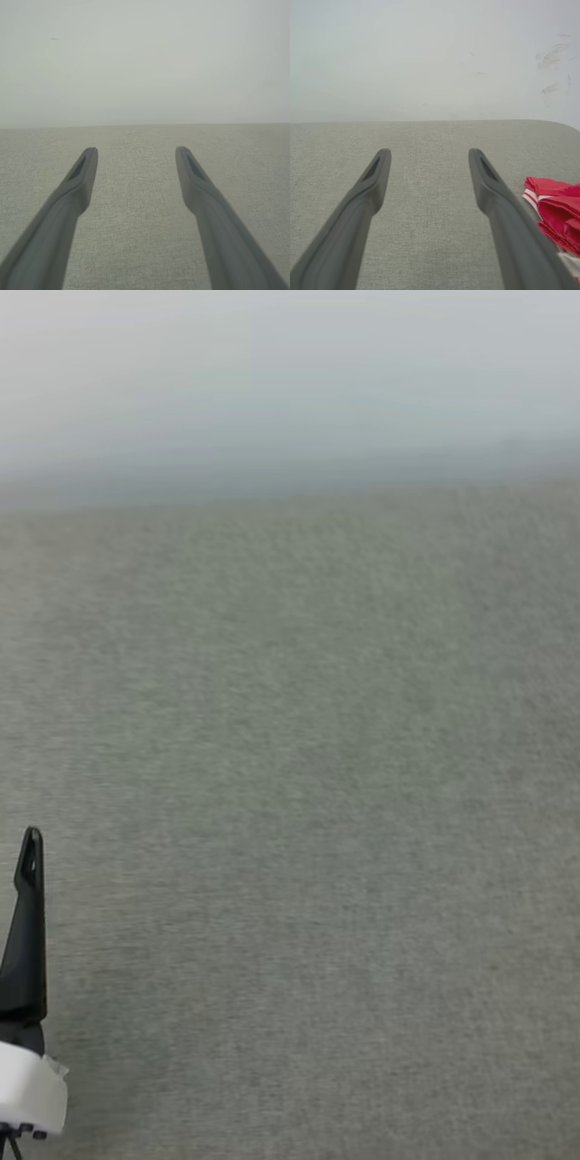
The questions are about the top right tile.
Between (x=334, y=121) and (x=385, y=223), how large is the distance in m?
0.52

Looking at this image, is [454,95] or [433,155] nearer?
[433,155]

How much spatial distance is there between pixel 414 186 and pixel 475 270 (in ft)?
0.40

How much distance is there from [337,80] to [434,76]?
11.09 inches

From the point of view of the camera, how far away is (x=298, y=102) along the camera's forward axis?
0.59m

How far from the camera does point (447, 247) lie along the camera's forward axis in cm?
20.3

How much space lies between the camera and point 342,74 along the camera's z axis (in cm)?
54.9

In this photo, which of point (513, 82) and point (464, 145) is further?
point (513, 82)

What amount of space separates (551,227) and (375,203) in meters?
0.20

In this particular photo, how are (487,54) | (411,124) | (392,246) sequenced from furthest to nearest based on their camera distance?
(487,54)
(411,124)
(392,246)

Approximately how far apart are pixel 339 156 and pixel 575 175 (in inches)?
14.71

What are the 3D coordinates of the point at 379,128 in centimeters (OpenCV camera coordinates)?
(-11.8, -3.4, 41.4)

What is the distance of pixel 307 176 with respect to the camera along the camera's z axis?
284mm

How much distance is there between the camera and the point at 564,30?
49.9 centimetres

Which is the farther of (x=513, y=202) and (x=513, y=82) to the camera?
(x=513, y=82)

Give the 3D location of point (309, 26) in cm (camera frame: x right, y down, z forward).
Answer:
(-32.5, -30.6, 48.2)

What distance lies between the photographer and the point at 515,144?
362 millimetres

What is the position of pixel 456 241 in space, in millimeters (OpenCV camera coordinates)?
(22, 102, 207)

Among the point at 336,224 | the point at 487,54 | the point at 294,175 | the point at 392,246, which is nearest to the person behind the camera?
the point at 336,224

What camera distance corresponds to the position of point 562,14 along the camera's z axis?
48.0cm

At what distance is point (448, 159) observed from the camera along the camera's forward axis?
317 mm

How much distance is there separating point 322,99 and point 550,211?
63.8 cm

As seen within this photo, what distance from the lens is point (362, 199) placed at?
0.240 feet
